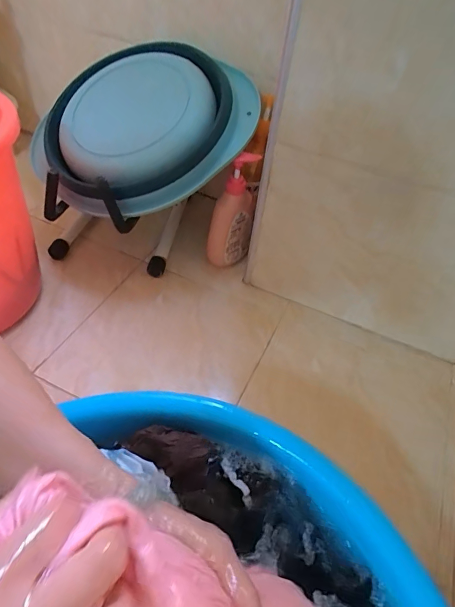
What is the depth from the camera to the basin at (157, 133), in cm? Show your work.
Edges: (38, 178), (199, 50)
Actual span parallel to the image plane ≈ 35.7 cm
Span in the image = √((199 − 38)² + (178 − 50)²) = 206 px
Focal length ≈ 390 px
Depth = focal length × actual span / span in the image = 390 × 35.7 / 206 = 67.6 cm
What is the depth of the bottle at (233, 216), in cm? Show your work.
Edges: (244, 151), (223, 267)
Actual span parallel to the image plane ≈ 21.8 cm
Span in the image = √((244 − 223)² + (267 − 151)²) = 118 px
Depth = focal length × actual span / span in the image = 390 × 21.8 / 118 = 72.1 cm
